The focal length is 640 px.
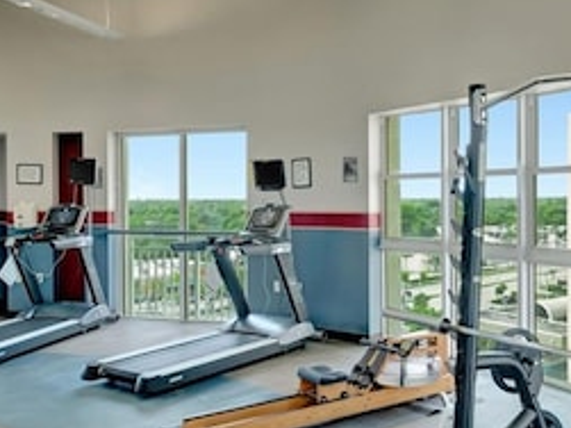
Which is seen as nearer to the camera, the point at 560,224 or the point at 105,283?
the point at 560,224

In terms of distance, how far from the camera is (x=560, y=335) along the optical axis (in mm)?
5153

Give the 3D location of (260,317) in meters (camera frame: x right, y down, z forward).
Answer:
(-0.23, 1.11, 7.02)

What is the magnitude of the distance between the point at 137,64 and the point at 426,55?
13.5 feet

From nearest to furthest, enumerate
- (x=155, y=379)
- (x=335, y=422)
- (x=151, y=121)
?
(x=335, y=422) < (x=155, y=379) < (x=151, y=121)

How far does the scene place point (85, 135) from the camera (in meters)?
8.83

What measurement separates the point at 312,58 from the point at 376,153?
1.31m

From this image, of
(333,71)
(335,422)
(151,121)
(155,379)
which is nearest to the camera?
(335,422)

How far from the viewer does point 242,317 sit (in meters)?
6.97

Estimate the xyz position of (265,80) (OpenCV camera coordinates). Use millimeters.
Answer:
(-199, -1537, 7462)

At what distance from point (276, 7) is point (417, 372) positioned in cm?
447

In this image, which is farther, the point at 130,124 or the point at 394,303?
the point at 130,124

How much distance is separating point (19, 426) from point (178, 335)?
278 centimetres

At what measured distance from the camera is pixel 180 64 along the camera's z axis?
321 inches

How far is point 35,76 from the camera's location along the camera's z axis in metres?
8.91

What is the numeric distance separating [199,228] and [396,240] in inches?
114

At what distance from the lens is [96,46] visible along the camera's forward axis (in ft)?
28.6

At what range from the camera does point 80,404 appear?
5.30 metres

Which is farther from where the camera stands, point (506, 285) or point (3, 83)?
point (3, 83)

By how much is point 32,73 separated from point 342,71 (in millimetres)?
4456

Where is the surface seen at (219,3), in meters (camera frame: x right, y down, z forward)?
(-0.75, -2.53, 7.84)

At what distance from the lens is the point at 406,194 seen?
21.8ft

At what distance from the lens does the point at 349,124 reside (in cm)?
674
